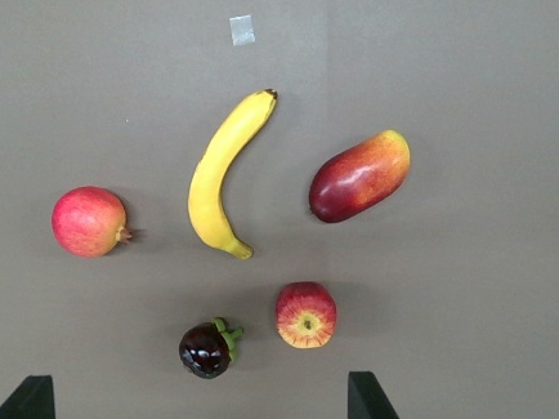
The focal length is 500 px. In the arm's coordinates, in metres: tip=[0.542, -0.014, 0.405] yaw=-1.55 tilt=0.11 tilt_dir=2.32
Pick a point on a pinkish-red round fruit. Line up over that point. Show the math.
Pinkish-red round fruit: pixel (90, 215)
Going straight down, the gripper lands at: (255, 193)
Offset right in the picture ~ -0.169 m
Offset up in the picture ~ -0.012 m
Picture right, in the arm's axes = (cos(yaw), sin(yaw)) = (cos(-1.55), sin(-1.55)) = (0.021, -1.000)
Picture up, in the arm's axes = (-sin(yaw), cos(yaw)) = (1.000, 0.021)
Move = offset right * picture right + offset up * picture up = -0.169 * (0.021, -1.000) + (-0.012) * (1.000, 0.021) = (-0.016, 0.169) m
Goal = tip + move = (0.542, -0.014) + (-0.016, 0.169) = (0.526, 0.155) m
Length of the move = sqrt((-0.016)**2 + 0.169**2) = 0.170 m
Lined up to begin with (within 0.02 m)? 0.170 >= 0.02, so no
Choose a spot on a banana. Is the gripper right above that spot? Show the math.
Banana: pixel (247, 119)
Going straight down, the gripper lands at: (255, 193)
Offset right in the picture ~ -0.005 m
Offset up in the picture ~ 0.083 m
Picture right, in the arm's axes = (cos(yaw), sin(yaw)) = (cos(-1.55), sin(-1.55)) = (0.021, -1.000)
Picture up, in the arm's axes = (-sin(yaw), cos(yaw)) = (1.000, 0.021)
Move = offset right * picture right + offset up * picture up = -0.005 * (0.021, -1.000) + 0.083 * (1.000, 0.021) = (0.083, 0.007) m
Goal = tip + move = (0.542, -0.014) + (0.083, 0.007) = (0.625, -0.007) m
Length of the move = sqrt(0.083**2 + 0.007**2) = 0.083 m
Lined up (within 0.02 m)? 0.083 >= 0.02, so no
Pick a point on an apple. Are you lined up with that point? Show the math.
Apple: pixel (304, 307)
Going straight down, the gripper lands at: (255, 193)
Offset right in the picture ~ 0.053 m
Offset up in the picture ~ -0.113 m
Picture right, in the arm's axes = (cos(yaw), sin(yaw)) = (cos(-1.55), sin(-1.55)) = (0.021, -1.000)
Picture up, in the arm's axes = (-sin(yaw), cos(yaw)) = (1.000, 0.021)
Move = offset right * picture right + offset up * picture up = 0.053 * (0.021, -1.000) + (-0.113) * (1.000, 0.021) = (-0.112, -0.055) m
Goal = tip + move = (0.542, -0.014) + (-0.112, -0.055) = (0.430, -0.069) m
Length of the move = sqrt((-0.112)**2 + (-0.055)**2) = 0.125 m
Lined up (within 0.02 m)? 0.125 >= 0.02, so no
